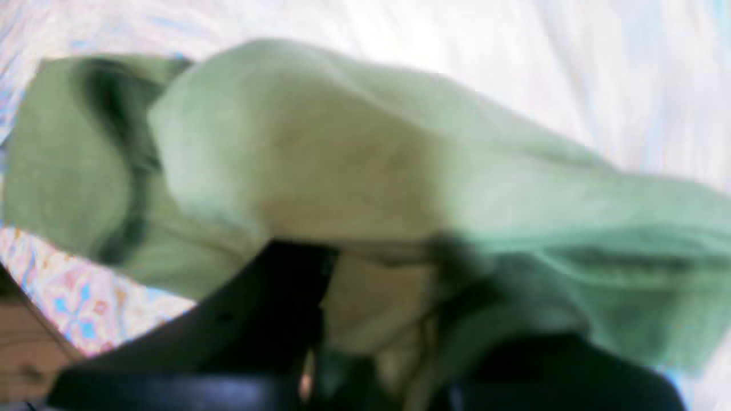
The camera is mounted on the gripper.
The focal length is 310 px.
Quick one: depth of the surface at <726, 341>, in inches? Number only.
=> 4.9
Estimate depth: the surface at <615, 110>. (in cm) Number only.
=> 15.5
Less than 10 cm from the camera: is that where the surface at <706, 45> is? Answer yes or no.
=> No
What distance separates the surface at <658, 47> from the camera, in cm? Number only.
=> 14.9
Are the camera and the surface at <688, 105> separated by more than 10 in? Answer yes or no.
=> No
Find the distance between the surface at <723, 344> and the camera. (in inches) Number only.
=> 4.9
